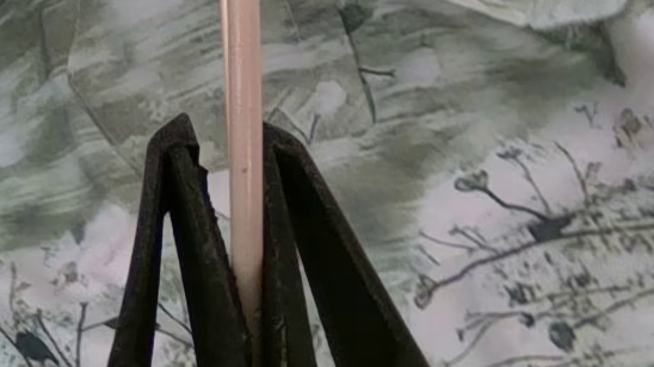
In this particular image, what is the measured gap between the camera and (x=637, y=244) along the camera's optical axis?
0.255m

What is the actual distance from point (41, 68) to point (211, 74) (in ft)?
0.310

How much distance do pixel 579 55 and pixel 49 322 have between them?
22.5 centimetres

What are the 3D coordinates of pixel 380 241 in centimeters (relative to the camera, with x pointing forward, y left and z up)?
(28.8, -1.7, -2.1)

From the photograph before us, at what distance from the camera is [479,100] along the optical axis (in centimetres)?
31.1

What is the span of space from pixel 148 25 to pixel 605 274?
8.61 inches

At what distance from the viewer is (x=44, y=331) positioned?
0.290 m

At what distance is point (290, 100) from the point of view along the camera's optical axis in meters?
0.322

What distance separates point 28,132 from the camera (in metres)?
0.349

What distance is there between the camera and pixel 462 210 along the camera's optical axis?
0.936 feet

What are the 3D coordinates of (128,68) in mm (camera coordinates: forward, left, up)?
(348, 92, 53)

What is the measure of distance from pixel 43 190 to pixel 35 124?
0.129ft

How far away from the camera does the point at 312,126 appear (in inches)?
12.41

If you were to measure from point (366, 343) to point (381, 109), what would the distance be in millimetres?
231

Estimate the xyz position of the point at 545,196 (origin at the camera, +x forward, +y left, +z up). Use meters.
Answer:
(0.278, -0.071, -0.004)

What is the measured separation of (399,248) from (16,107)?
7.87 inches

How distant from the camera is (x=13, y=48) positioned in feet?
1.214

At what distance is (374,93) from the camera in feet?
1.048
